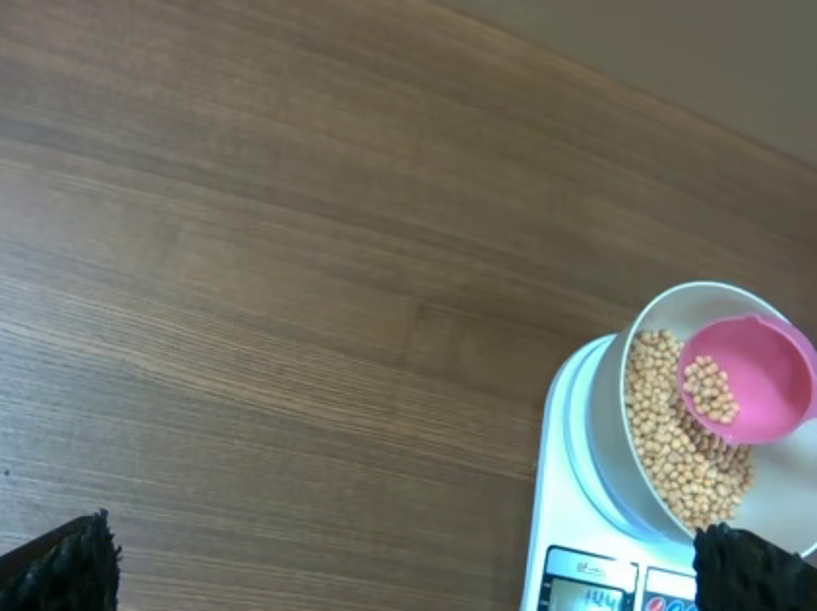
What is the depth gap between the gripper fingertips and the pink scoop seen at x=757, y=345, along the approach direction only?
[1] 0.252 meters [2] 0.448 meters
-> [1] 0.252 meters
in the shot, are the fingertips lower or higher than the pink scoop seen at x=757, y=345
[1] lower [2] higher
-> [1] lower
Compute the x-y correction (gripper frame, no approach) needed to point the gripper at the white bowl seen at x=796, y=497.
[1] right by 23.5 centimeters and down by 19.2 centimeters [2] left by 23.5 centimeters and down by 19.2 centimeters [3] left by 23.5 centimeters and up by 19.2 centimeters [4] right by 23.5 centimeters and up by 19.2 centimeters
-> [1] right by 23.5 centimeters and down by 19.2 centimeters
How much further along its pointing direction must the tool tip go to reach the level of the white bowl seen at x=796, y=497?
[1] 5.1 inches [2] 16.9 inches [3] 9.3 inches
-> [3] 9.3 inches
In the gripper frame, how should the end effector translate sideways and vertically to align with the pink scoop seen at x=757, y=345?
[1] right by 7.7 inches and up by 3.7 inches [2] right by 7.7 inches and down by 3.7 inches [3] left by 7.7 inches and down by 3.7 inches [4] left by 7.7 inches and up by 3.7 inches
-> [2] right by 7.7 inches and down by 3.7 inches
